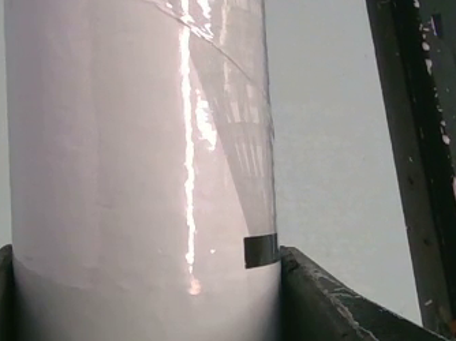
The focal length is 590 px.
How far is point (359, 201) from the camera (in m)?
0.346
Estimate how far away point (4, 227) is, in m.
0.327
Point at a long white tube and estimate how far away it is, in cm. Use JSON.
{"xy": [134, 27], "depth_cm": 10.8}
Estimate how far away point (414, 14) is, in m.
0.393
